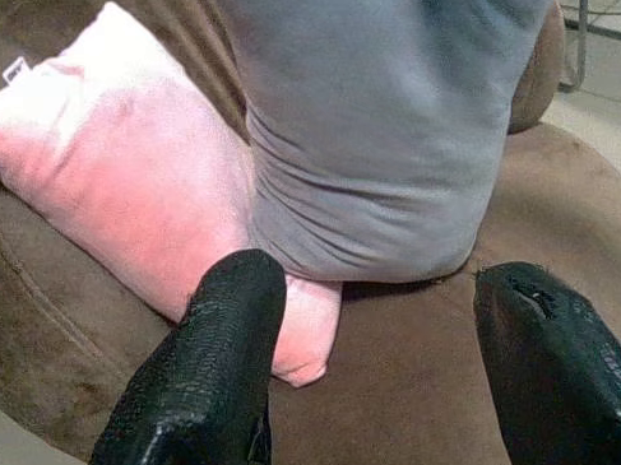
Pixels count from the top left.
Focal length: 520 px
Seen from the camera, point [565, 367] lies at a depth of 66 mm.
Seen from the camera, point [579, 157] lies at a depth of 743 mm.
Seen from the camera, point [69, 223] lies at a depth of 448 mm.
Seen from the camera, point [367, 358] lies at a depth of 545 mm.
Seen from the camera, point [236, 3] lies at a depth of 357 mm.
